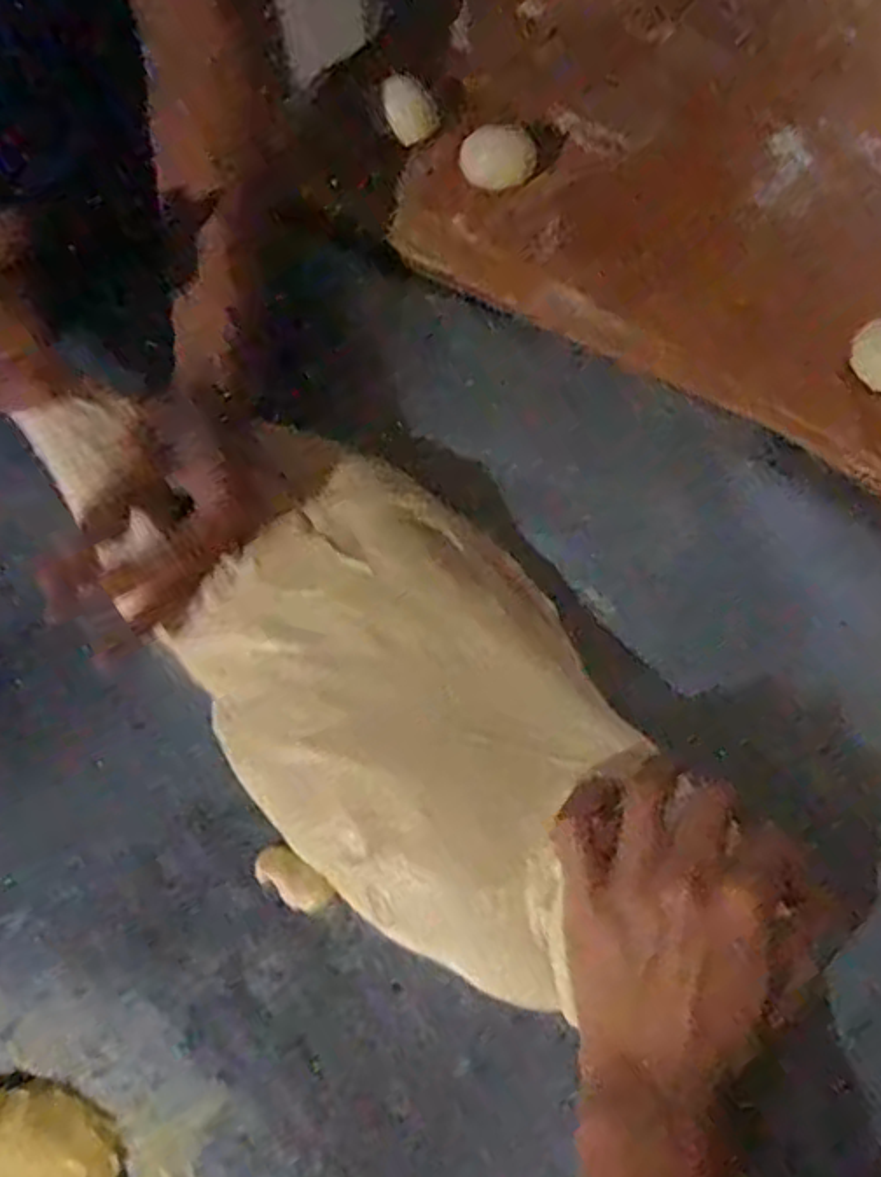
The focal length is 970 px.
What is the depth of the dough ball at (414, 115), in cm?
62.0
